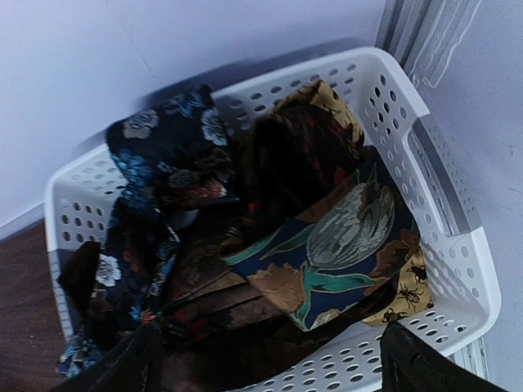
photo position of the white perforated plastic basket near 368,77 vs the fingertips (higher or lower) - higher
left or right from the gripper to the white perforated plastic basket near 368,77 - right
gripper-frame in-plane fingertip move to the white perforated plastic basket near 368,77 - 8 centimeters to the right and 9 centimeters up
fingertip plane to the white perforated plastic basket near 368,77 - 16 centimeters
